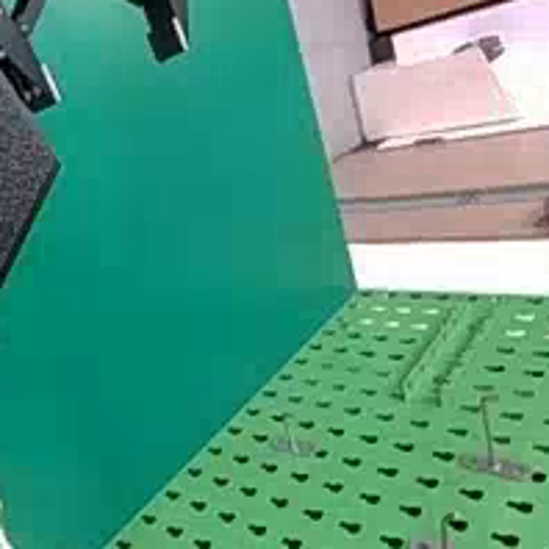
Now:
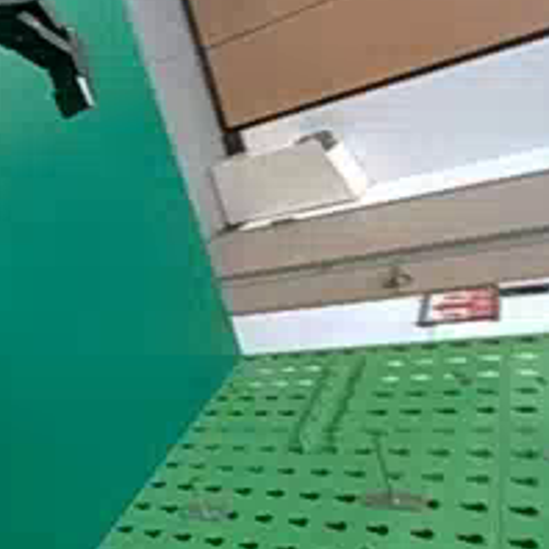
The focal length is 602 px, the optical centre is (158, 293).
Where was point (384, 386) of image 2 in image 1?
[507, 341]
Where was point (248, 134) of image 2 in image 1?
[399, 39]
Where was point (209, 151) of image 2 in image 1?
[352, 57]
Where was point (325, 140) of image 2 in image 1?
[491, 47]
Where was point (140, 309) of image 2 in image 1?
[250, 237]
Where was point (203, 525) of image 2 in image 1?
[291, 459]
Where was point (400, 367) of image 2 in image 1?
[531, 321]
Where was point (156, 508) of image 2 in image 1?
[247, 435]
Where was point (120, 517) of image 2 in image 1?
[211, 438]
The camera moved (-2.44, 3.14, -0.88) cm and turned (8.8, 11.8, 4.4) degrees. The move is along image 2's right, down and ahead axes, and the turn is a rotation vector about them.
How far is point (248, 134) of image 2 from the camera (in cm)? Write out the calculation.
Match in image 1: (399, 39)
Lens distortion: small
Without the rotation = (399, 39) rotated by (-8.8, -11.8, -4.4) degrees = (242, 141)
Shift in y = 141 - 134 = 7 px, too small to triangulate
Estimated depth ≈ 310.8 cm
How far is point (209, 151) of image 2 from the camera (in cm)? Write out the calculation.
Match in image 1: (352, 57)
Lens distortion: small
Without the rotation = (352, 57) rotated by (-8.8, -11.8, -4.4) degrees = (203, 157)
Shift in x = 203 - 209 = -6 px, too small to triangulate
Estimated depth ≈ 305.7 cm
